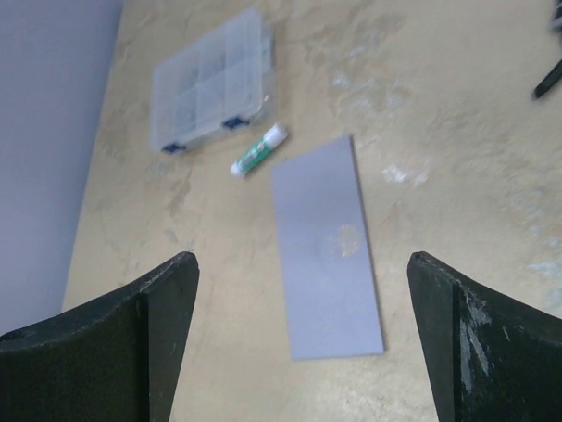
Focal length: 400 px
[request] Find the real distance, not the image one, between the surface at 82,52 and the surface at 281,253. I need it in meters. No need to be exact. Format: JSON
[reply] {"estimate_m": 0.62}
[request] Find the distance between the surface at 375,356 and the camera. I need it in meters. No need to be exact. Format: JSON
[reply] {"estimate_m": 0.36}
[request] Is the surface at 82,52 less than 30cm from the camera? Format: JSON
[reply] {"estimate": false}
